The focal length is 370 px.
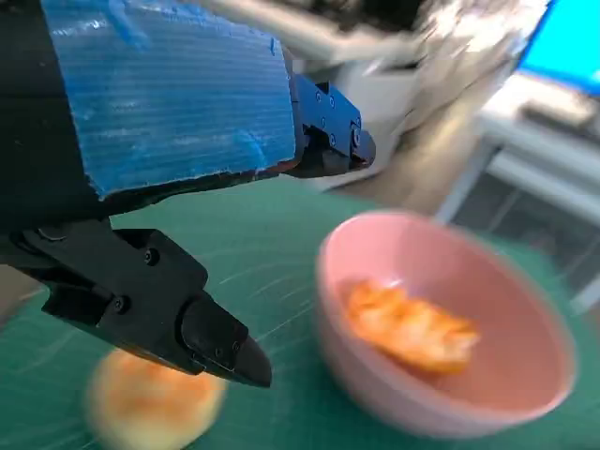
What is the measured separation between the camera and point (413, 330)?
0.935 feet

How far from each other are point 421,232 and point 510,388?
14.7 centimetres

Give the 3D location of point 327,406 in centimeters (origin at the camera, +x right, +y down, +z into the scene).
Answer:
(2.2, 13.9, 28.5)

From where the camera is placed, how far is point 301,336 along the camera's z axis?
1.088 feet

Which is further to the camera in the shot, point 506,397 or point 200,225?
point 200,225

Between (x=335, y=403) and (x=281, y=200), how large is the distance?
0.924ft

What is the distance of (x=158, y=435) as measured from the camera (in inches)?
8.54

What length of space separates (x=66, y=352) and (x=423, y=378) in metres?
0.27

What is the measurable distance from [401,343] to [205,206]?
279 millimetres

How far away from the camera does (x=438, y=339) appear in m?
0.28

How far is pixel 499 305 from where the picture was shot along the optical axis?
0.32 m

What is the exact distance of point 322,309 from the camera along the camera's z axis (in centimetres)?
25.0

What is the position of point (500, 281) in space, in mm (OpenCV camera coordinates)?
(178, 48, 323)

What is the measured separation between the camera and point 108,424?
8.53 inches

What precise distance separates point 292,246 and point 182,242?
0.12 meters

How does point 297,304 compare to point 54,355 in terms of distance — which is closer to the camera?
point 54,355

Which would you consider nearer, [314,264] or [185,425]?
[185,425]

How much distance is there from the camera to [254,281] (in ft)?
1.22

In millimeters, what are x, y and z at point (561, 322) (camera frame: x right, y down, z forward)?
(317, 116, 440)

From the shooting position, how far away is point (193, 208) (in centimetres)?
43.8

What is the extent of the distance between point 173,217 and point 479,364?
33.5 centimetres
